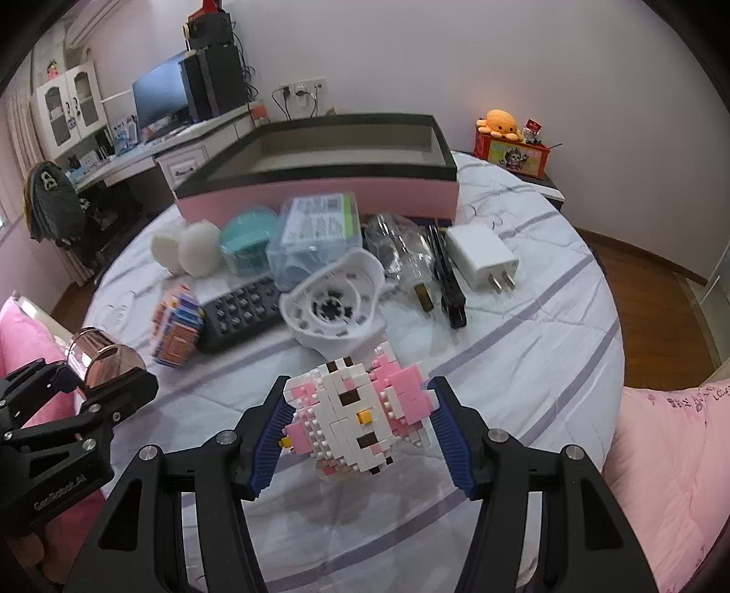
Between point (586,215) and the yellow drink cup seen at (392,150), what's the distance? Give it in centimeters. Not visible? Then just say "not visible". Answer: not visible
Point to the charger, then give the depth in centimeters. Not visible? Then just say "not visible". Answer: (484,260), 18.0 cm
